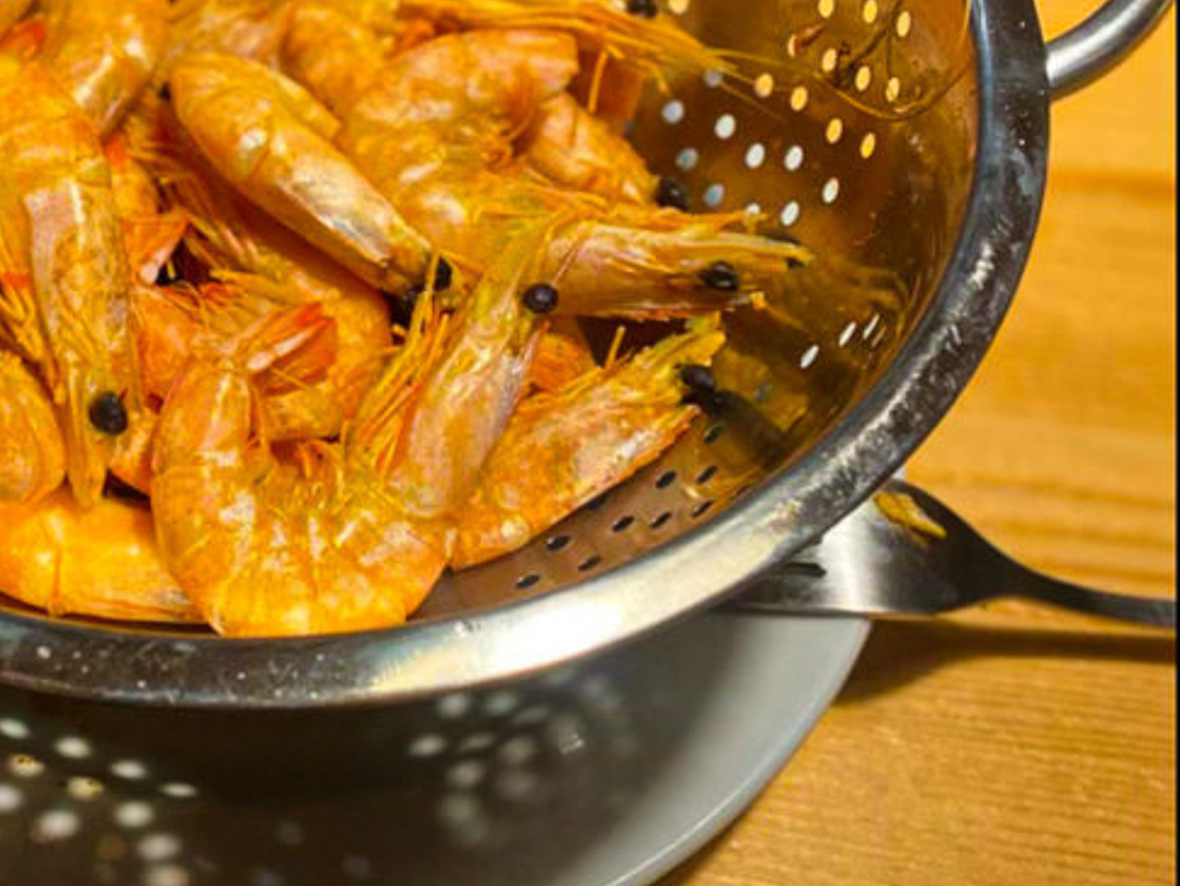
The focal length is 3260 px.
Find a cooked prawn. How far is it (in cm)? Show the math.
Position in the image: (508, 197)
Endpoints: (367, 88), (736, 297)
Size in pixels = √((736 - 367)² + (297 - 88)²) = 424 px
Physical size ≈ 7.3 cm
Depth = focal length × physical size / size in pixels = 3260 × 7.3 / 424 = 56.1 cm
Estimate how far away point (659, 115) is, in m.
0.594
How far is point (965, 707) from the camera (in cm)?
55.8
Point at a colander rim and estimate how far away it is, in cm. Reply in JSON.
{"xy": [227, 659], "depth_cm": 44.0}
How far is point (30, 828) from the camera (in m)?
0.507
